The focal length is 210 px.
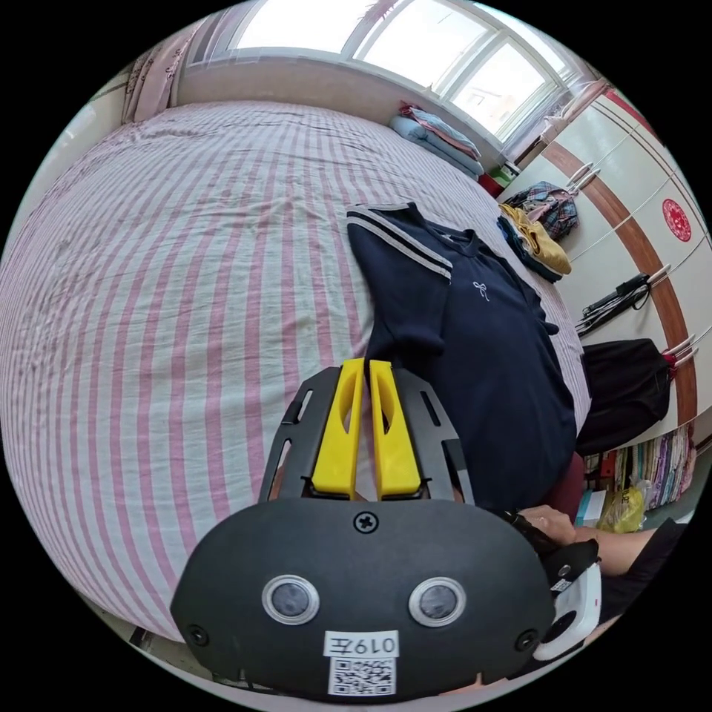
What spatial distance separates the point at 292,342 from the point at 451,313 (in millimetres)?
304

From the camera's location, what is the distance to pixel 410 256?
0.382 meters

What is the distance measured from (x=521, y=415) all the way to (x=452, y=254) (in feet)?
1.419

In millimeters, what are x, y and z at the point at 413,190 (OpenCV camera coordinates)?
(187, -595, 587)

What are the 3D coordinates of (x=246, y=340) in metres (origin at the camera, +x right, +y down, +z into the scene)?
(-0.143, -0.022, 0.239)

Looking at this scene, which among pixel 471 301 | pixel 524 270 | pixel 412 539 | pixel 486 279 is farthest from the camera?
pixel 524 270

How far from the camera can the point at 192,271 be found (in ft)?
0.755

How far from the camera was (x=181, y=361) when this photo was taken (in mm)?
197

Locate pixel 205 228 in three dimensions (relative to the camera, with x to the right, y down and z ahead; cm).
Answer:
(-27.4, -22.9, 26.1)

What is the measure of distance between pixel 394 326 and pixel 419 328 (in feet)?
0.166

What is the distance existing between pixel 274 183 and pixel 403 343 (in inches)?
19.02

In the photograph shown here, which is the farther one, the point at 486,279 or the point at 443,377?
the point at 486,279

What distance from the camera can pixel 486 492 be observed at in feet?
0.939

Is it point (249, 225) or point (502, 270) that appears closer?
point (249, 225)

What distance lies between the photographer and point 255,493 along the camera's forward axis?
0.185 meters

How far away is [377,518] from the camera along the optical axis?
0.048 metres

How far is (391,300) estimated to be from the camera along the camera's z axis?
329mm

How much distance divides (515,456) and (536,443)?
0.102 m

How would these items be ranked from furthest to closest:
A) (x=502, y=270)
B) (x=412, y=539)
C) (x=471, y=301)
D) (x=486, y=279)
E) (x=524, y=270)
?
(x=524, y=270) → (x=502, y=270) → (x=486, y=279) → (x=471, y=301) → (x=412, y=539)

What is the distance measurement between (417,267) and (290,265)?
0.242 metres

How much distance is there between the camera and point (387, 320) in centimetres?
31.1

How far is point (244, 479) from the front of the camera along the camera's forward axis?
0.186 meters

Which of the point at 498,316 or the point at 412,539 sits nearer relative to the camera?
the point at 412,539
